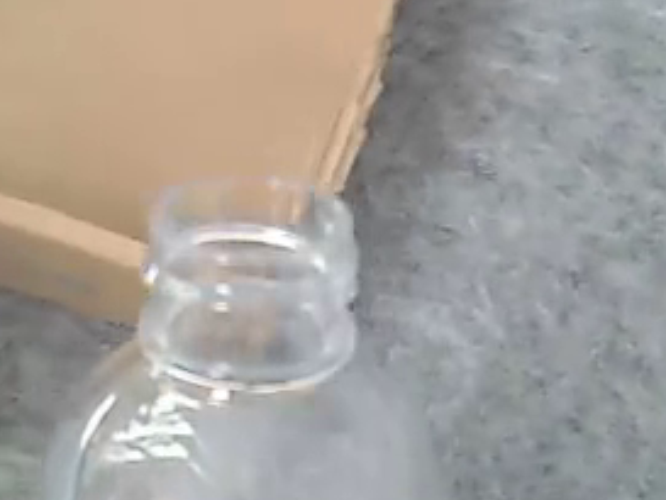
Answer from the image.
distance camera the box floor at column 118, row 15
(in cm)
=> around 29.0 cm
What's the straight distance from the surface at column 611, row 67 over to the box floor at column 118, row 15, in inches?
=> around 5.0 in
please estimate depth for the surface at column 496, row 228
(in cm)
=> around 27.6 cm
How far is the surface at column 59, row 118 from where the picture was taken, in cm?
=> around 27.7 cm
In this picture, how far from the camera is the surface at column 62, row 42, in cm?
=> around 28.6 cm
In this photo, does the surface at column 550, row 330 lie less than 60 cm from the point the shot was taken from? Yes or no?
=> yes
